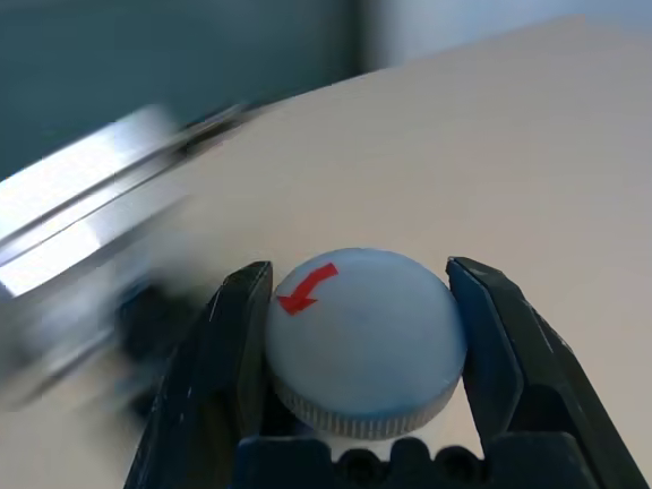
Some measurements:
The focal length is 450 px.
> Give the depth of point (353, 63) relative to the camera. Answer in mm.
That's 1519 millimetres.
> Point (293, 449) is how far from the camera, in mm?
Maybe 61 millimetres.
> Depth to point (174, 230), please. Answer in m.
Point (174, 230) sits about 0.480 metres away.
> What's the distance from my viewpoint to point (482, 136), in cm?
It's roughly 61.1 centimetres from the lens.
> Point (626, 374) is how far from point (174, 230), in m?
~0.426 metres
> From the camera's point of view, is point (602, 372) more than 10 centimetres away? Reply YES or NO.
YES.
